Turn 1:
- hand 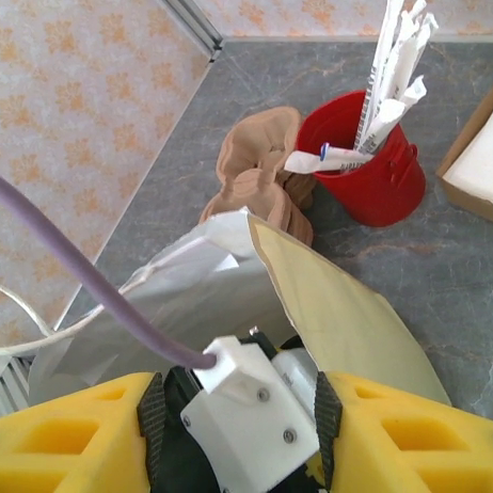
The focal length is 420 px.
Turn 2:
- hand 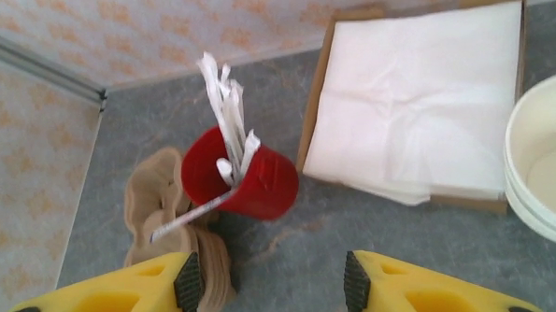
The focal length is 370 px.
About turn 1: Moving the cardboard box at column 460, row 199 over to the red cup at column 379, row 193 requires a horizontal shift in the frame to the left.
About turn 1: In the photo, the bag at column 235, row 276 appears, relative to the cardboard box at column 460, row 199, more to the left.
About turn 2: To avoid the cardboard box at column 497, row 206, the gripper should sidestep left.
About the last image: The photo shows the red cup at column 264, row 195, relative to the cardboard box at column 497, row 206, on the left.
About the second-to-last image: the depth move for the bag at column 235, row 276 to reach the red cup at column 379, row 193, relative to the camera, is farther
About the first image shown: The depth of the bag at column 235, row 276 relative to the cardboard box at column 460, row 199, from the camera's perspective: closer.
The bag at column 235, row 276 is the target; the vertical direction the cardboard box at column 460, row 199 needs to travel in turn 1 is down.
